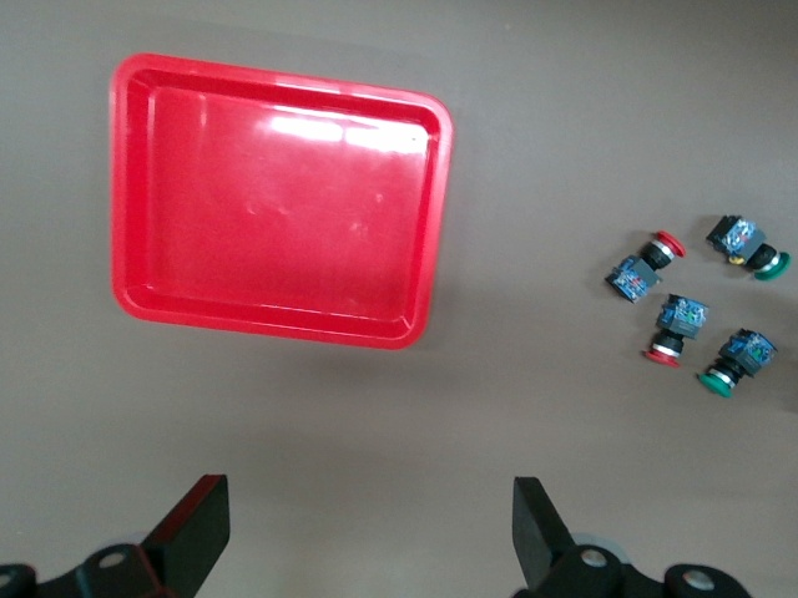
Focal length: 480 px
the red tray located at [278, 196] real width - 0.33 metres
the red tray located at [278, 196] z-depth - 0.51 metres
